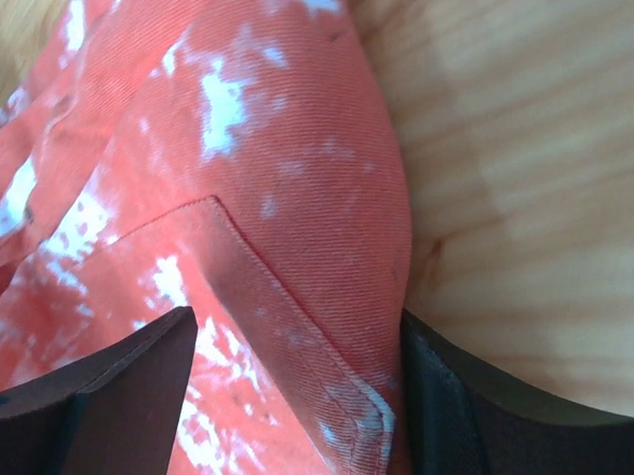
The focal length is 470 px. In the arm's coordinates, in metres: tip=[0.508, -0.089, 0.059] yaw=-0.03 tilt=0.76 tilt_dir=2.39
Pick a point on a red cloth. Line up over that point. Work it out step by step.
Red cloth: pixel (211, 162)
Going straight down, the gripper lands at: (289, 317)
Gap right in the picture ≈ -0.017 m
Gap up in the picture ≈ 0.049 m
Picture right, in the arm's axes = (cos(yaw), sin(yaw)) = (cos(-0.03), sin(-0.03)) = (1.000, -0.030)
Picture up, in the arm's axes = (-sin(yaw), cos(yaw)) = (0.030, 1.000)
Move = gap right × picture right + gap up × picture up = -0.017 × (1.000, -0.030) + 0.049 × (0.030, 1.000) = (-0.016, 0.050) m
New position = tip + move = (0.508, -0.089) + (-0.016, 0.050) = (0.492, -0.039) m
Distance to move = √((-0.016)² + 0.050²) = 0.052 m
Lined up before moving (within 0.02 m)? 0.052 ≥ 0.02, so no
